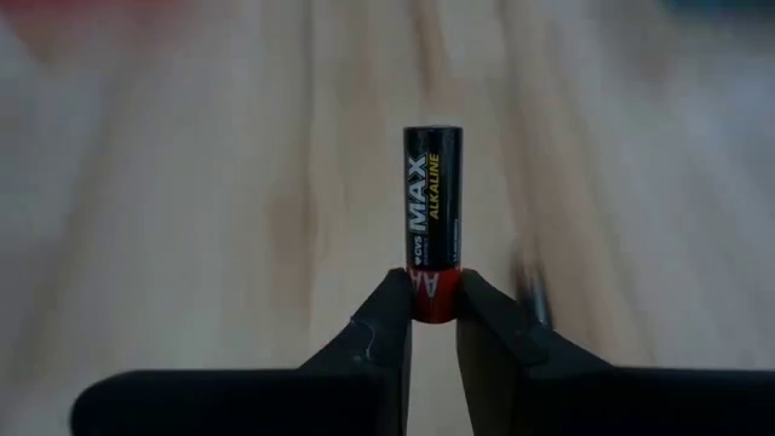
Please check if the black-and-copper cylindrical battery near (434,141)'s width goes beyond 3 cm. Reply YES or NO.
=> NO
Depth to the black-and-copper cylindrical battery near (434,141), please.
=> 89 mm
